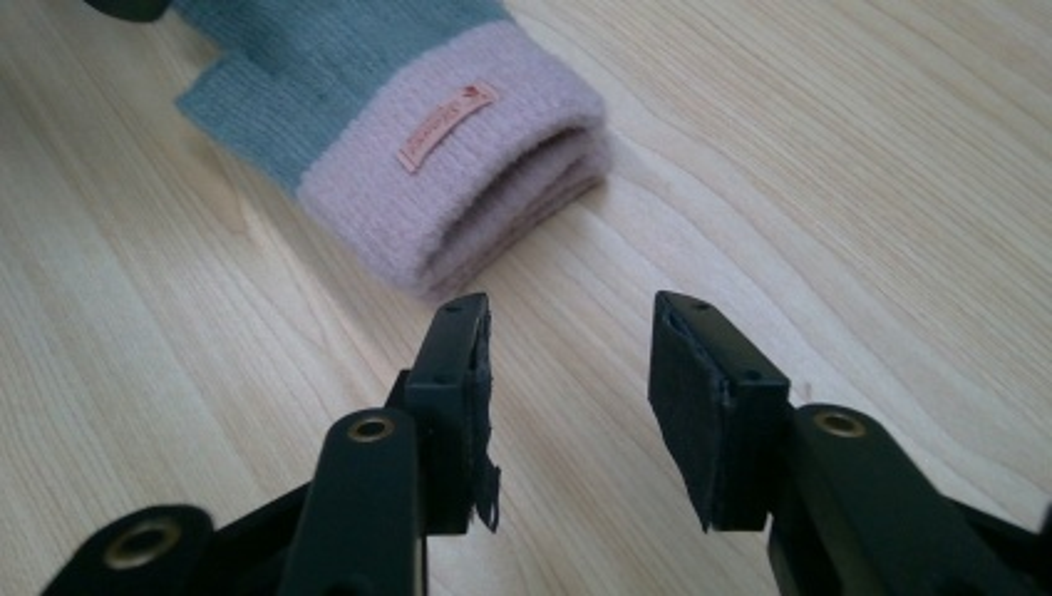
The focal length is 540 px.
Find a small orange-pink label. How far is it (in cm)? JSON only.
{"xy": [477, 95], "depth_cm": 14.7}
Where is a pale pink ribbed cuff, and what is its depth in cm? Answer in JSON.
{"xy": [427, 219], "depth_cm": 14.3}
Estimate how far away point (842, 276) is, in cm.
16.5
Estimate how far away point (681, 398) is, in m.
0.086
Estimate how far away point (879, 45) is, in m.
0.190
